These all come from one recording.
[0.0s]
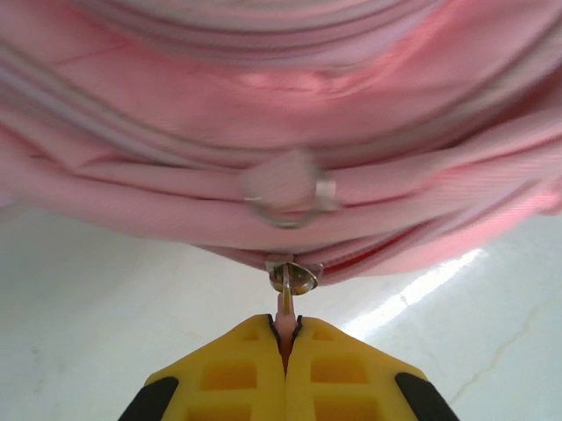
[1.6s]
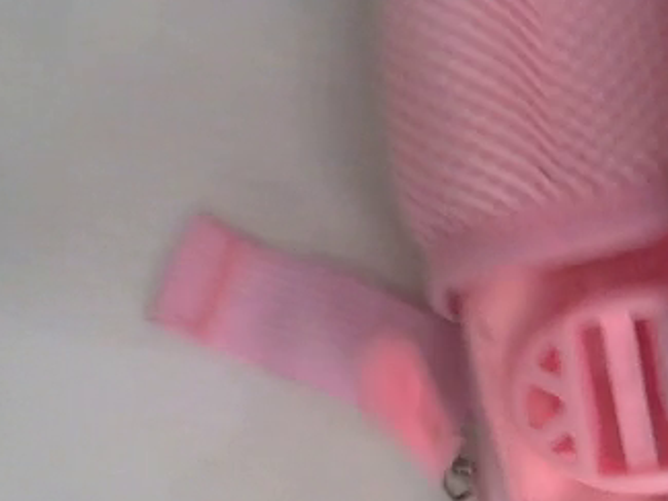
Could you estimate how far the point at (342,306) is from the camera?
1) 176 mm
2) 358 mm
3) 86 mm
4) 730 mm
1
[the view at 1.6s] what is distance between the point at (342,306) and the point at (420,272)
19 mm
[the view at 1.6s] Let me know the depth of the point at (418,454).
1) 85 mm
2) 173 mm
2
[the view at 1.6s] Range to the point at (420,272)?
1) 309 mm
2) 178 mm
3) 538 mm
2
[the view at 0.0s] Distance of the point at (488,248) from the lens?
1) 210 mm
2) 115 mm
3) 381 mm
1
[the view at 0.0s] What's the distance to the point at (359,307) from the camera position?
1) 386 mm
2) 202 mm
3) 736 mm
2
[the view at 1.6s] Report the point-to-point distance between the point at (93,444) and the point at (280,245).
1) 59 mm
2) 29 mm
1
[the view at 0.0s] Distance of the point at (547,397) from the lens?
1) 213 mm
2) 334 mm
1
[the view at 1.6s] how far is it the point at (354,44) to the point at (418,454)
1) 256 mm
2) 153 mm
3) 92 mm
3
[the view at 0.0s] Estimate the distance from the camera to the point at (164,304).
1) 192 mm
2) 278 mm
1
